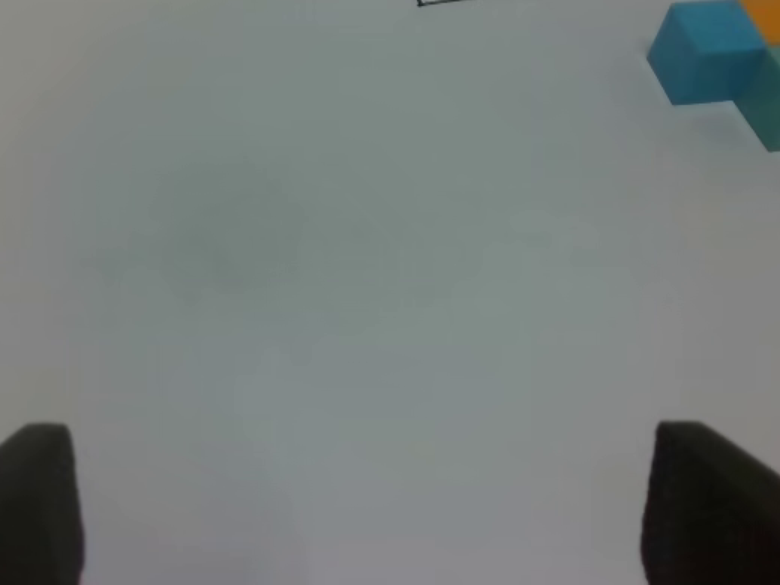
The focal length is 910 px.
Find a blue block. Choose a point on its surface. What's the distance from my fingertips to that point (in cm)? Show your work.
Where the fingertips would meet: pixel (372, 452), depth ≈ 12.4 cm
Blue block: pixel (707, 53), depth ≈ 46.2 cm
Forward = object depth - fingertip depth = 46.2 - 12.4 = 33.8 cm
Right of the fingertips ≈ 17.8 cm
Down from the fingertips ≈ -12.0 cm
Distance = √(forward² + right² + down²) = √(33.8² + 17.8² + (-12.0)²) = 40.0 cm
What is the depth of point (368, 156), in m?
0.453
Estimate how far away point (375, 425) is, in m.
0.364
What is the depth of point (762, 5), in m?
0.484
